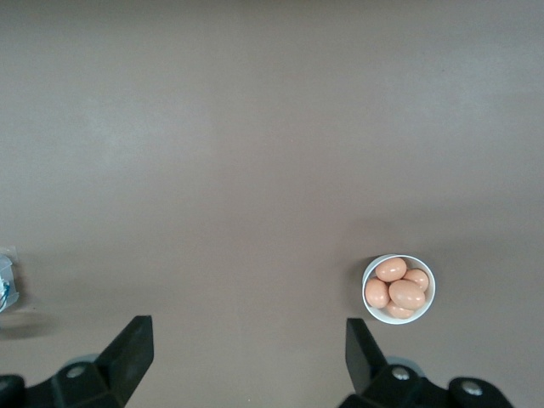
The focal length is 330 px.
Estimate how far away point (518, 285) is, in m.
0.575
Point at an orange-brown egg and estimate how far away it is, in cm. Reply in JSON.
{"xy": [376, 293], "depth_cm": 52.9}
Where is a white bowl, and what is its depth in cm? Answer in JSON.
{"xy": [380, 314], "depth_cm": 54.3}
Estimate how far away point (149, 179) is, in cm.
55.4
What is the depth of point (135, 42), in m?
0.521
